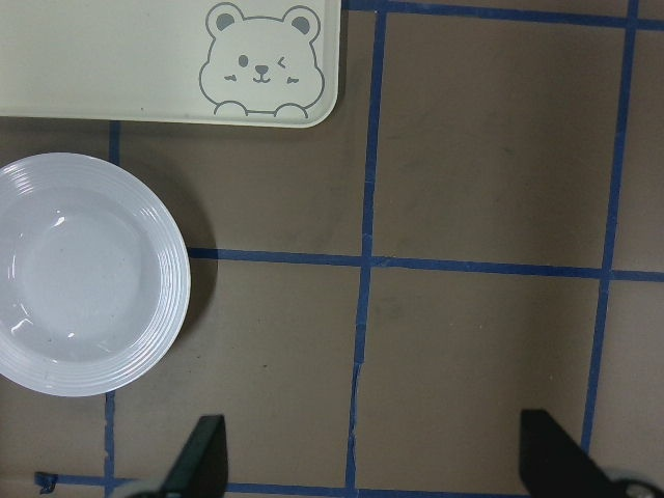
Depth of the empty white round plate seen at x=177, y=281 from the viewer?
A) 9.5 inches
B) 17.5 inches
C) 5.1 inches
B)
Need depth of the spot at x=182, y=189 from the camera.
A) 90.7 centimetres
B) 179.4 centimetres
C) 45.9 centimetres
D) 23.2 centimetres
C)
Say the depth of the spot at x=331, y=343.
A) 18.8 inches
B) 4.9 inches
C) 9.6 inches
A)
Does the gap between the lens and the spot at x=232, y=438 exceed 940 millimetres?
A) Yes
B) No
B)
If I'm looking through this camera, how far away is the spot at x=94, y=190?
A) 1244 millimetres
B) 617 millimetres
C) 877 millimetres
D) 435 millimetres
D)
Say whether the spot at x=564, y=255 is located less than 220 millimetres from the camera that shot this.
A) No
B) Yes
A)
